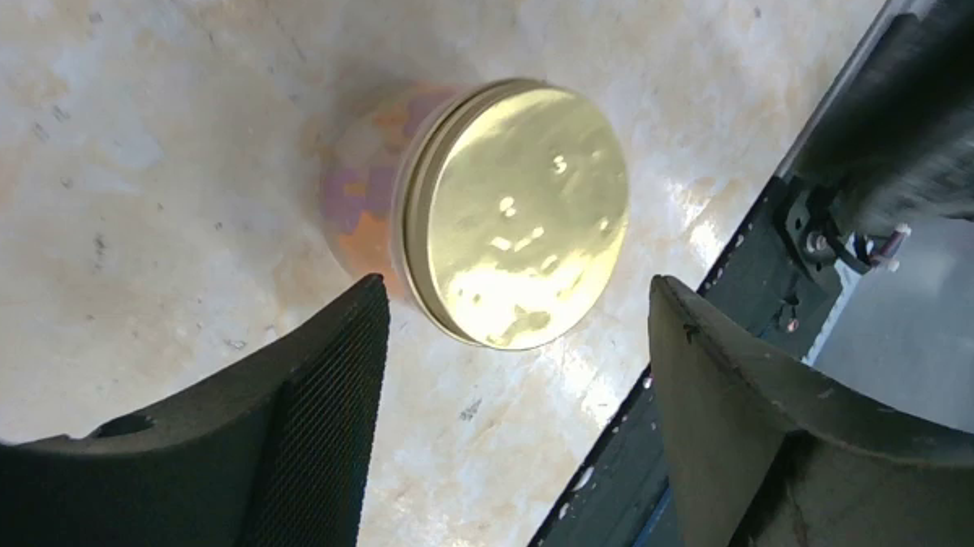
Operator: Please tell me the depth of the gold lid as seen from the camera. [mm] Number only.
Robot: 209
